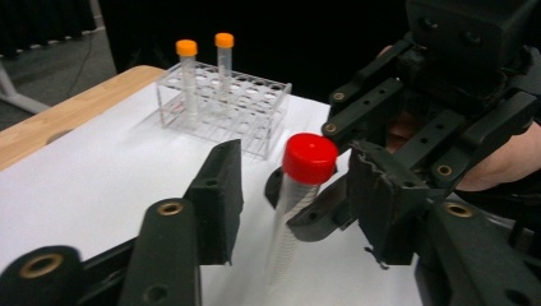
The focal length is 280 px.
Jaw opening for the red cap at (309, 162)? Looks like 2.0 cm.
what depth is the red cap at (309, 162) at About 10.4 cm.
